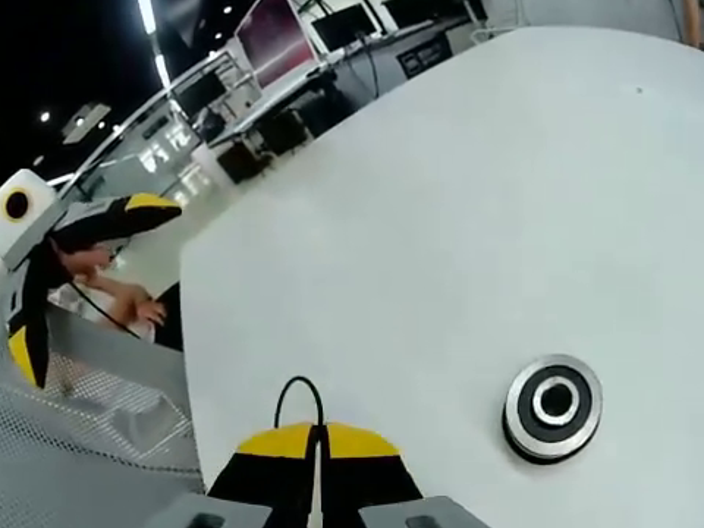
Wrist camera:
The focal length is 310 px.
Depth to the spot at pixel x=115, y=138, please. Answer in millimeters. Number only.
3332

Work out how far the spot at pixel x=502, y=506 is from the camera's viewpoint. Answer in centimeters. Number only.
8.4

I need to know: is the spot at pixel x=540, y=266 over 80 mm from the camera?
Yes

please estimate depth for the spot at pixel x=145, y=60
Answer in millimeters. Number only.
2711

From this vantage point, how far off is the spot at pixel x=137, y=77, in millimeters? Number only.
2870

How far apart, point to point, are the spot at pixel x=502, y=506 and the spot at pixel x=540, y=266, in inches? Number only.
5.0

